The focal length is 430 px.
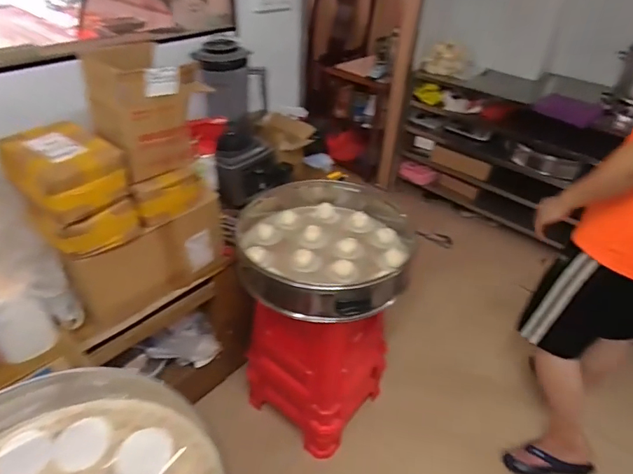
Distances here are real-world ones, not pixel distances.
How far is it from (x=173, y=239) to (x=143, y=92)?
1.323ft

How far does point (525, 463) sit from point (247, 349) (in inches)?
38.97

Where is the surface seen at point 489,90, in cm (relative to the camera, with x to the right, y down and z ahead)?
(94.6, -80.1, 235.4)

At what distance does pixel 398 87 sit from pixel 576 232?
5.295 ft

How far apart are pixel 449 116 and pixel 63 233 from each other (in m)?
2.17

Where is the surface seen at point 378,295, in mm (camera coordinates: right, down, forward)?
(157, 148, 1098)

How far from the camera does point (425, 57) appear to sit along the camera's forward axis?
7.884 feet

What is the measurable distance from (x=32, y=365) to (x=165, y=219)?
47.8 cm

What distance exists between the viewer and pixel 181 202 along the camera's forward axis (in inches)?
44.96

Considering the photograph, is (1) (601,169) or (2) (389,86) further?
(2) (389,86)

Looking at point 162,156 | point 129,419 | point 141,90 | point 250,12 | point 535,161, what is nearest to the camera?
point 129,419

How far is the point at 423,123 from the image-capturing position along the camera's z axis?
2.56 m

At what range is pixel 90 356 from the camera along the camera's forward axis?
3.665 feet

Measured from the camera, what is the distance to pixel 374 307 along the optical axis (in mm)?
1110

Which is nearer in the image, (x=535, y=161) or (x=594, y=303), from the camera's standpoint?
(x=594, y=303)

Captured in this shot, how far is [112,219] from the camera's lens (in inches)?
39.47

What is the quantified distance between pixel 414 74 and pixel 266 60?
112.7 centimetres

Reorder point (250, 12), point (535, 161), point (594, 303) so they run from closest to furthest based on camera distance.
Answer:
point (594, 303) → point (250, 12) → point (535, 161)

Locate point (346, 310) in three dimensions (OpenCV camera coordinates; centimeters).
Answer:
(7.3, 17.6, 104.1)

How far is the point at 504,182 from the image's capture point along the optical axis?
2.47 m

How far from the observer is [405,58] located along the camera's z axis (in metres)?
2.43

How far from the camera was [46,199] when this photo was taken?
35.42 inches

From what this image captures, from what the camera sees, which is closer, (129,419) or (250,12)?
(129,419)
